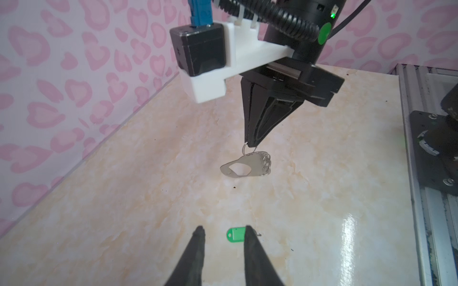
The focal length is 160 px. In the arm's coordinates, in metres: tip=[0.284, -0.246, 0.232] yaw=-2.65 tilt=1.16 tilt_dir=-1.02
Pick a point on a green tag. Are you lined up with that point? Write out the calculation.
Green tag: pixel (235, 233)
Where the gripper would land if it went straight down: (239, 266)
Error right in the picture ≈ -0.003 m
Error up in the picture ≈ 0.045 m
Picture right, in the arm's axes = (cos(yaw), sin(yaw)) = (cos(-2.65), sin(-2.65)) = (-0.882, -0.472)
Picture up, in the arm's axes = (-sin(yaw), cos(yaw)) = (0.472, -0.882)
Move = error right × picture right + error up × picture up = -0.003 × (-0.882, -0.472) + 0.045 × (0.472, -0.882) = (0.024, -0.038) m
Goal = tip + move = (0.284, -0.246) + (0.024, -0.038) = (0.308, -0.284) m
Distance to move = √(0.024² + (-0.038)²) = 0.045 m
Lined up (within 0.02 m)? 0.045 ≥ 0.02, so no
